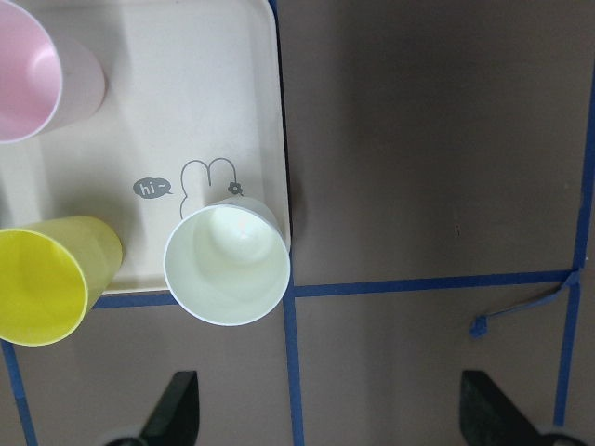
What lateral offset do the fingertips have to make up to be aligned with the cream rectangular tray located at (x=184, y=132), in centimetres? Roughly is fine. Tell me briefly.
It comes to 10 centimetres left.
I need to point straight at the off-white plastic cup located at (x=226, y=259). How much left/right, how much up/down, in centimetres? Roughly is fine. Tell me briefly.
Jog 7 centimetres left and 1 centimetre up.
Would a 7.7 centimetres advance of the TCP along its approach vector fall short of the off-white plastic cup located at (x=226, y=259)? True or false?
True
Vertically, in the tool's frame, how far is it from the tool tip's line to the cream rectangular tray, in centimetres? Roughly is fine. Tell me briefly.
Should be 11 centimetres up.
Suppose you drive the end effector forward by 9 centimetres. Would you still come up short of the cream rectangular tray? True or false?
True
